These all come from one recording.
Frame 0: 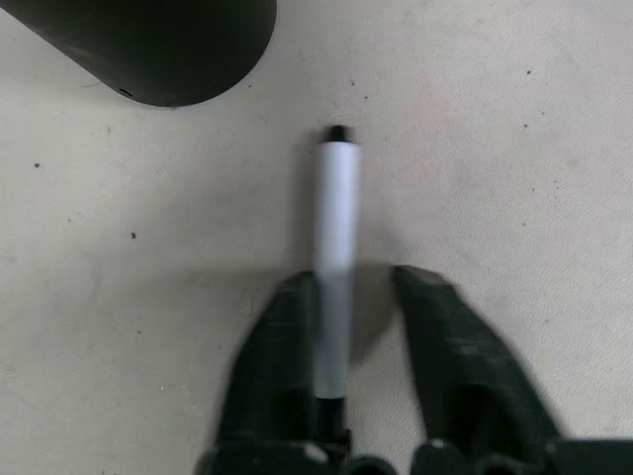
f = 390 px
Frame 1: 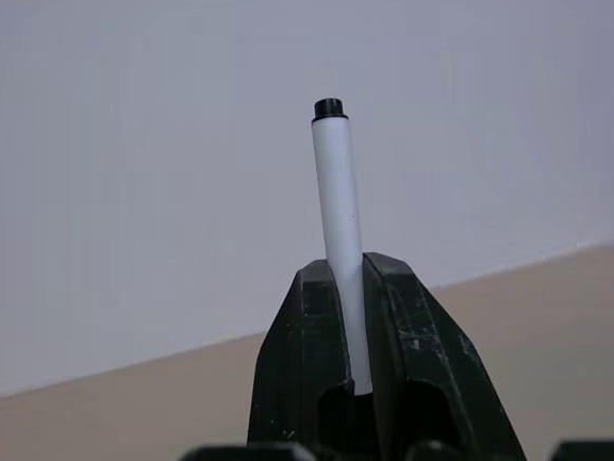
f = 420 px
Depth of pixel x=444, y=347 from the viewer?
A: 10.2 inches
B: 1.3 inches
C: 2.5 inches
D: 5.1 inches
C: 2.5 inches
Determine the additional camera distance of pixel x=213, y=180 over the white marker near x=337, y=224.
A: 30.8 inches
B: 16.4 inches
B: 16.4 inches
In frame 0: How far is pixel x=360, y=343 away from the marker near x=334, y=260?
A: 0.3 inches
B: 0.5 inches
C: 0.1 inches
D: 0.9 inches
D: 0.9 inches
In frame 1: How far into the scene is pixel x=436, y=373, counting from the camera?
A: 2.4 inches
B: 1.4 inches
A: 2.4 inches
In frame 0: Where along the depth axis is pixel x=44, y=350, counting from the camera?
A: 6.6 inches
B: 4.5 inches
B: 4.5 inches
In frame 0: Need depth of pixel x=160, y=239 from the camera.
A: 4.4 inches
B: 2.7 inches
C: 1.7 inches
A: 4.4 inches
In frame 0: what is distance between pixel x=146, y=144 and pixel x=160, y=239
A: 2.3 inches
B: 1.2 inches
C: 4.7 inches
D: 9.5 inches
B: 1.2 inches
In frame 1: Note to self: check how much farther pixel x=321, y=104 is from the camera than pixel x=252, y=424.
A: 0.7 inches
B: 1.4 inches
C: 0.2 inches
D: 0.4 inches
B: 1.4 inches
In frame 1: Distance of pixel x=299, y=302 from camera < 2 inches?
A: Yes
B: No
B: No
